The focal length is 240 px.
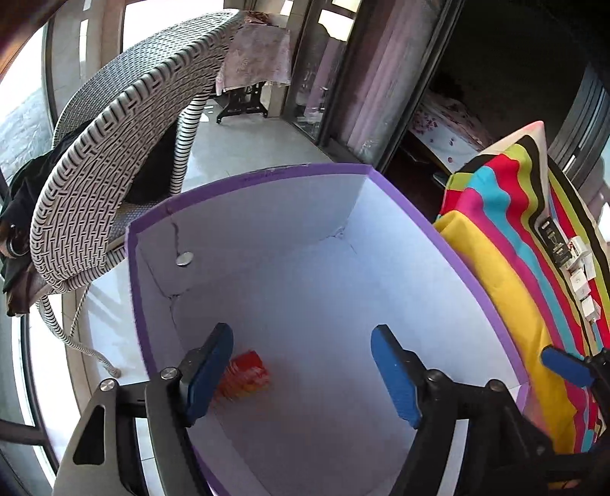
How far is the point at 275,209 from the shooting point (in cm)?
21.3

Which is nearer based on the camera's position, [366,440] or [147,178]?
[366,440]

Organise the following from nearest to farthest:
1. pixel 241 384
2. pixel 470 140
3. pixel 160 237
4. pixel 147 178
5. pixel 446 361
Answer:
pixel 160 237, pixel 241 384, pixel 446 361, pixel 147 178, pixel 470 140

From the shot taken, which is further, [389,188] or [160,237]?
[389,188]

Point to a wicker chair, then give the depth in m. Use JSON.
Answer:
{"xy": [114, 153], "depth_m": 0.143}

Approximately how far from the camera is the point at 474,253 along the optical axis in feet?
0.584

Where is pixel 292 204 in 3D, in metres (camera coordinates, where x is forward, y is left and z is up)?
(0.220, 0.008, 0.056)

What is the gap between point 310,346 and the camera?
227 mm

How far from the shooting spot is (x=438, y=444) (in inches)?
1.64

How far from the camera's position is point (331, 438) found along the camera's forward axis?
0.581ft

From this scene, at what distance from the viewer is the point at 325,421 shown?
0.610 ft

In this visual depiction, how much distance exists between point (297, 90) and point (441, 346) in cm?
178.7

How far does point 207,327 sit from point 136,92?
219 mm

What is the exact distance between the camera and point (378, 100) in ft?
3.266

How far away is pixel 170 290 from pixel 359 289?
8.24 inches

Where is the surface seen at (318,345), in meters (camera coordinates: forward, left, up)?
(0.229, -0.017, -0.084)

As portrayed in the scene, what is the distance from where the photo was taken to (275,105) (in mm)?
1467

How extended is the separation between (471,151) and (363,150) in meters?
0.782
